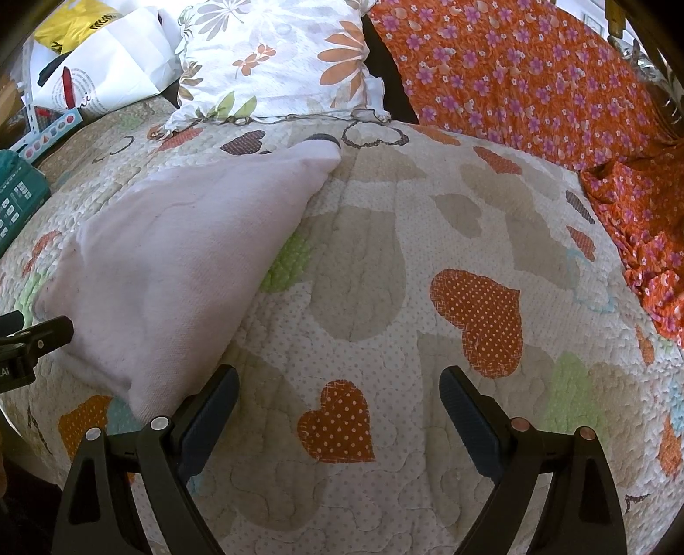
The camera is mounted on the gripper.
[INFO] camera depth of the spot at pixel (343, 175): 274 mm
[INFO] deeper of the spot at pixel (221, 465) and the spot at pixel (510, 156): the spot at pixel (510, 156)
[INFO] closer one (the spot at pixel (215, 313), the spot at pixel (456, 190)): the spot at pixel (215, 313)
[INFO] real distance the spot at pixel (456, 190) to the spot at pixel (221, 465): 328 mm
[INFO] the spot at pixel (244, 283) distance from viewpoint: 137 mm
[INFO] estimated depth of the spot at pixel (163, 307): 102 mm
